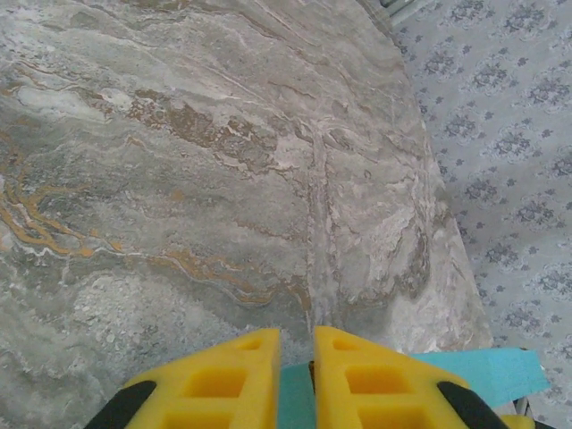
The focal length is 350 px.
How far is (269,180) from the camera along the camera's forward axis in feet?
0.920

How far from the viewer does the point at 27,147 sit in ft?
0.547

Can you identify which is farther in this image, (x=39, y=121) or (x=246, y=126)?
(x=246, y=126)

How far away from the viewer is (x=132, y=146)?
205 mm

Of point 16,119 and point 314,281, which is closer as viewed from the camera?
point 16,119

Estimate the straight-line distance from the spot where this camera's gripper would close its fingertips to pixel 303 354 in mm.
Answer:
182

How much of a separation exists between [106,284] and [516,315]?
2.151 ft

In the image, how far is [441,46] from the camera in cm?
60.1

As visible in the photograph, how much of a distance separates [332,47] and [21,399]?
41.0 centimetres

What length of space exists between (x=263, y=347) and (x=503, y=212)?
62.5 cm

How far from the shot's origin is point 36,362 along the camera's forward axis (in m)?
0.150

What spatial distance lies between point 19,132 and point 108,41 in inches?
3.19

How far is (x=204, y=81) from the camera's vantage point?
256mm

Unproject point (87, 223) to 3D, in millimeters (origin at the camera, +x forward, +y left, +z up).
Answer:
(178, 104, -4)

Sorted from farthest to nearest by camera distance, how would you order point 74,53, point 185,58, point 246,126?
point 246,126 > point 185,58 > point 74,53

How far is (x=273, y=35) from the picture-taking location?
332 millimetres

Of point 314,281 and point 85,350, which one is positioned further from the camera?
point 314,281

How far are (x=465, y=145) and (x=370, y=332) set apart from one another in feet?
1.401

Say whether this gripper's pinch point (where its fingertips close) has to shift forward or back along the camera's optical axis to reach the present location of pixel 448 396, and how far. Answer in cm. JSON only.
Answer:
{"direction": "back", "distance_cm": 3.5}

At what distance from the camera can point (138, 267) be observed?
0.191 m

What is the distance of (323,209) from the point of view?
32.1 cm

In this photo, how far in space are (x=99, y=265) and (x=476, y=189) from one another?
0.604 m

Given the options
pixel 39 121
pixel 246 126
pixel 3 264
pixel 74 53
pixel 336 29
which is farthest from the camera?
pixel 336 29

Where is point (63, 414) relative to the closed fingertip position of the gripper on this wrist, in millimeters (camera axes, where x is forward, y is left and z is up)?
(60, 101, -53)

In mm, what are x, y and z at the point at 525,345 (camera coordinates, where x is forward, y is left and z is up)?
(597, -404, -224)

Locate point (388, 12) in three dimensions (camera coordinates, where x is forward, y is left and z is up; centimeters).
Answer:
(62.6, -17.6, 36.4)

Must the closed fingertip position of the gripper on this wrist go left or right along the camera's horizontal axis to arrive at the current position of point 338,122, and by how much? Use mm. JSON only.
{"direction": "right", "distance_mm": 50}
